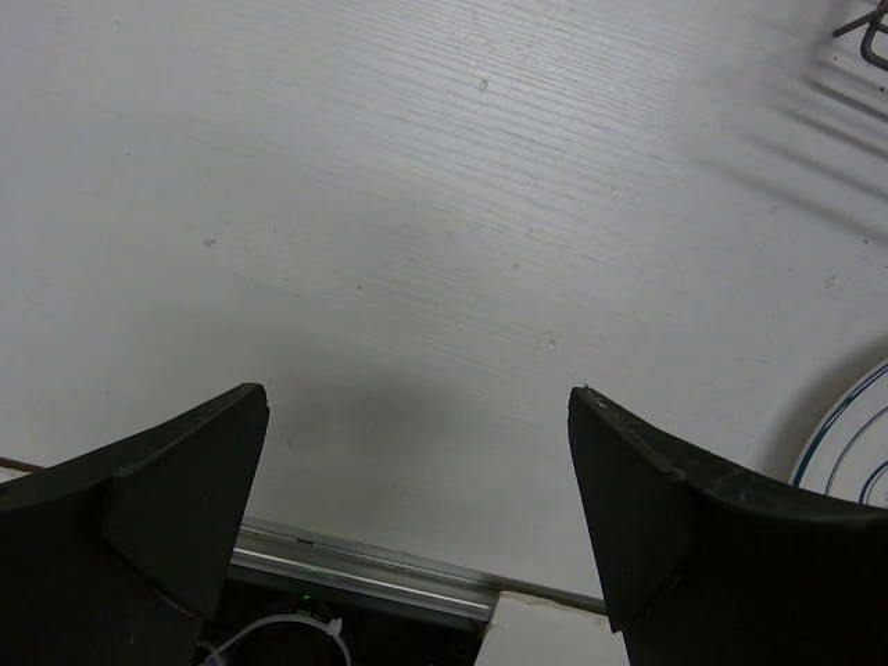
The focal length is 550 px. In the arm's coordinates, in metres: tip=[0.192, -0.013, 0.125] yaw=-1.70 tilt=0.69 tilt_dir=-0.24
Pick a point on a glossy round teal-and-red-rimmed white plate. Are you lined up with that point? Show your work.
Glossy round teal-and-red-rimmed white plate: at (842, 461)
Going straight down, the gripper lands at: (403, 325)
Offset right in the image ≈ 0.235 m
Offset up in the image ≈ -0.077 m
Image right, in the arm's axes = (cos(yaw), sin(yaw)) = (cos(-1.70), sin(-1.70)) = (-0.129, -0.992)
Image up, in the arm's axes = (-sin(yaw), cos(yaw)) = (0.992, -0.129)
Move = offset right · image right + offset up · image up = 0.235 · (-0.129, -0.992) + (-0.077) · (0.992, -0.129) = (-0.107, -0.223) m
Goal = tip + move = (0.192, -0.013) + (-0.107, -0.223) = (0.085, -0.236) m
Distance to move = √((-0.107)² + (-0.223)²) = 0.247 m
Lined up (within 0.02 m)? 0.247 ≥ 0.02, so no
